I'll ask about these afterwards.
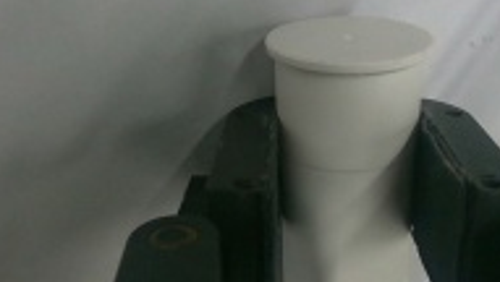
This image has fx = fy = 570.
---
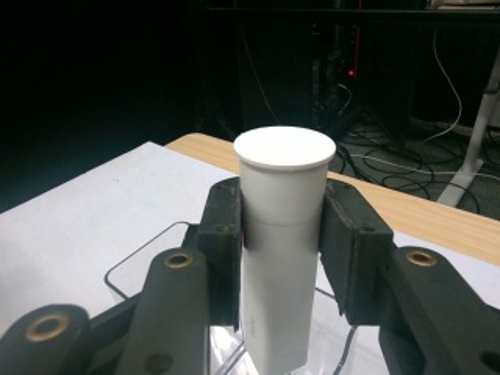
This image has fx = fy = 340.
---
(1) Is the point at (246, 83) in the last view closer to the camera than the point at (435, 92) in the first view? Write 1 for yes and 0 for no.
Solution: 0
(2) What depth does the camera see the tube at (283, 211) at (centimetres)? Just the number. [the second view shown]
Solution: 8.6
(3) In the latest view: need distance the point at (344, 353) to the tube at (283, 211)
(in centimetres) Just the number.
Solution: 9.9
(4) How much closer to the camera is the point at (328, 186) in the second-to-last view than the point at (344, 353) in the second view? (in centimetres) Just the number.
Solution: 6.7
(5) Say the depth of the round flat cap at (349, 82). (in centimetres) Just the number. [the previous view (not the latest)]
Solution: 7.5
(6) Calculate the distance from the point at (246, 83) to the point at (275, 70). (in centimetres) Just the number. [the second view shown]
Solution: 14.5
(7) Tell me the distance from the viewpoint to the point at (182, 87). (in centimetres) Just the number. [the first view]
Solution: 10.2
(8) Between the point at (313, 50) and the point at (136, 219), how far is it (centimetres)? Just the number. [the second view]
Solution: 131.1
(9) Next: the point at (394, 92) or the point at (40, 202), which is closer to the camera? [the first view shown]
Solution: point at (394, 92)
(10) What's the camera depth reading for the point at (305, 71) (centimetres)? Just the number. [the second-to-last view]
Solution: 7.7
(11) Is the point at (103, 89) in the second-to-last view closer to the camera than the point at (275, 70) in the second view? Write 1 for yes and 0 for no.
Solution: 1
